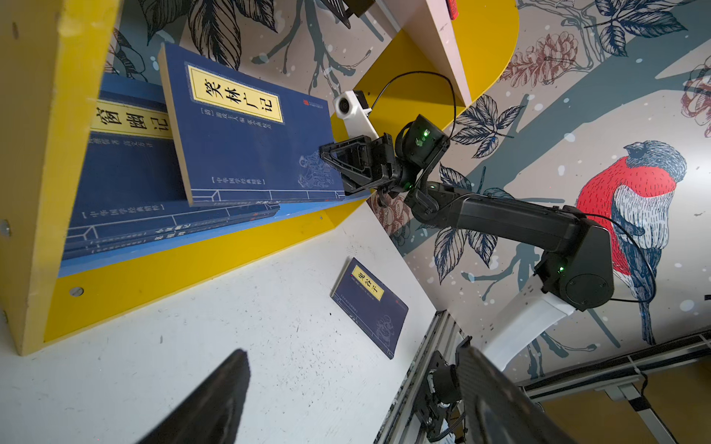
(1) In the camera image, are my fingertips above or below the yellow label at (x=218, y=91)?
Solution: below
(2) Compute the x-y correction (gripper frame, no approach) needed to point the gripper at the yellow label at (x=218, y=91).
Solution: left: 11.9cm / up: 8.1cm
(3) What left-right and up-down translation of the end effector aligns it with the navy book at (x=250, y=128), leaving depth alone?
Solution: left: 9.8cm / up: 5.0cm
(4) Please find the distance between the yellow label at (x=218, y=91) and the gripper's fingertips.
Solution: ~23.7cm
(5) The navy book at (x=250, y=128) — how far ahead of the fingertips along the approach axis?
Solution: ~19.4cm
